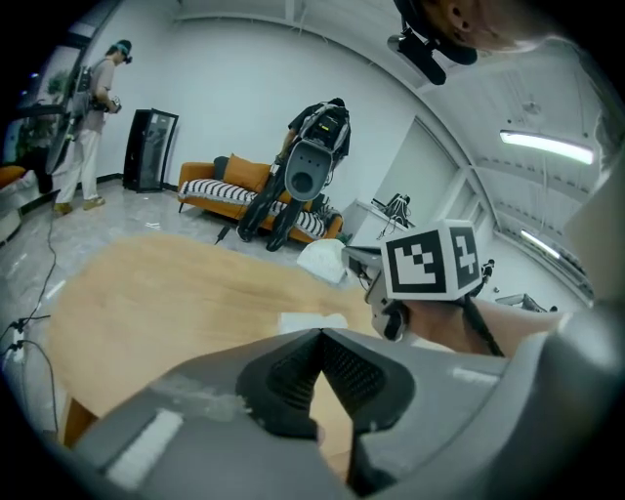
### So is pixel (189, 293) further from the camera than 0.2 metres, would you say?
yes

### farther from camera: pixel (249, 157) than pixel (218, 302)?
yes

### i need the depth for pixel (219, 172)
1.45 metres

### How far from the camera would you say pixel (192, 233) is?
1.07 metres

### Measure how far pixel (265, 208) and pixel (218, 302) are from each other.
1.10 metres

